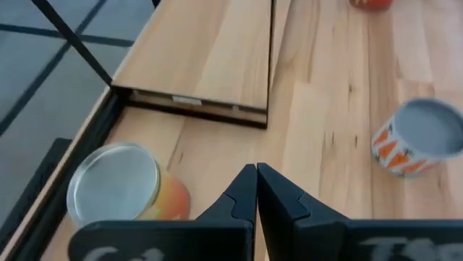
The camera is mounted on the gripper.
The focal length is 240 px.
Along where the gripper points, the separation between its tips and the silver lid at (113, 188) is 5.7 centimeters.
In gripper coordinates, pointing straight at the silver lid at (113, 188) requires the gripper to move down.
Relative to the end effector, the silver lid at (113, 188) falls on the left.
